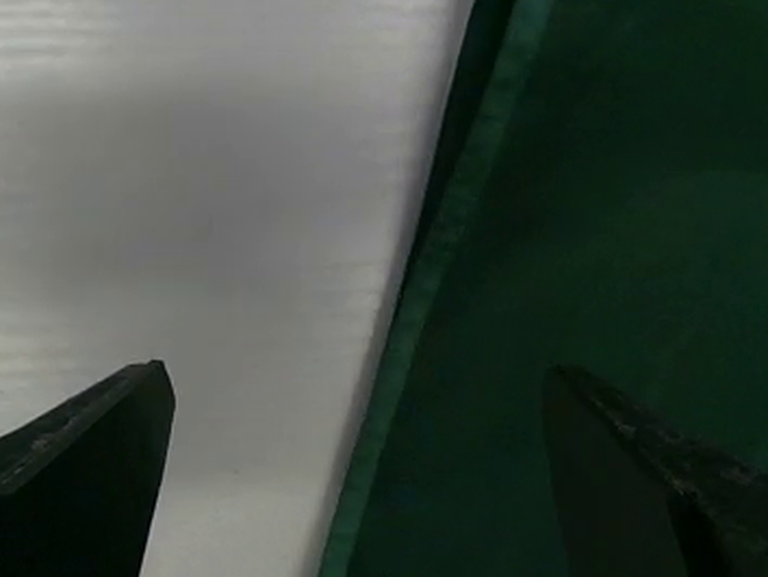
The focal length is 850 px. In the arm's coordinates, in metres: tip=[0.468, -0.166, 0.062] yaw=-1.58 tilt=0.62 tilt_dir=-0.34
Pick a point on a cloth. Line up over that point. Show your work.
Cloth: at (745, 189)
Going straight down, the gripper lands at: (311, 296)
Error right in the picture ≈ 0.110 m
Error up in the picture ≈ 0.020 m
Picture right, in the arm's axes = (cos(yaw), sin(yaw)) = (cos(-1.58), sin(-1.58)) = (-0.009, -1.000)
Picture up, in the arm's axes = (-sin(yaw), cos(yaw)) = (1.000, -0.009)
Move = error right * picture right + error up * picture up = 0.110 * (-0.009, -1.000) + 0.020 * (1.000, -0.009) = (0.019, -0.110) m
New position = tip + move = (0.468, -0.166) + (0.019, -0.110) = (0.487, -0.276) m
Distance to move = sqrt(0.019^2 + (-0.110)^2) = 0.112 m
Lined up already (within 0.02 m)? 0.112 >= 0.02, so no
